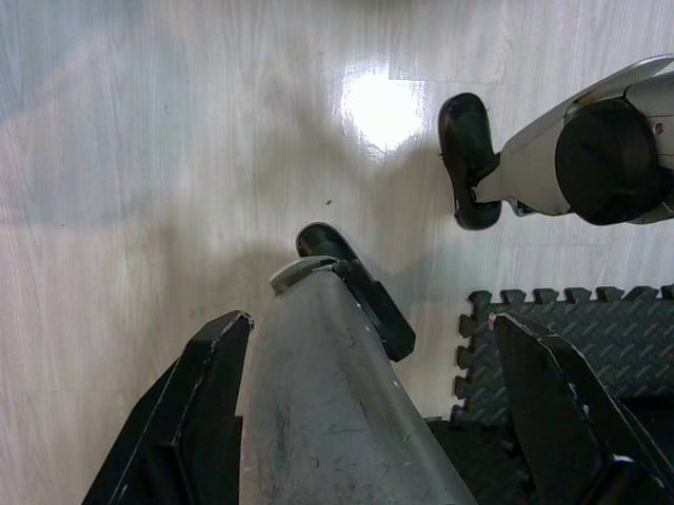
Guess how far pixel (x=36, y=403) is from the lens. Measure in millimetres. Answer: ~617 mm
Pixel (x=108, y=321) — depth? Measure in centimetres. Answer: ~60.3 cm
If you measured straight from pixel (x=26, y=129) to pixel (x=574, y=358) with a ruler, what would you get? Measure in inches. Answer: ~26.1 in
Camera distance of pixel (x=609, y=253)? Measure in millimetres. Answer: ~644 mm
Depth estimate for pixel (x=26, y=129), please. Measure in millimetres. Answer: ~543 mm
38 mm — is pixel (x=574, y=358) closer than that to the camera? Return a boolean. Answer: false
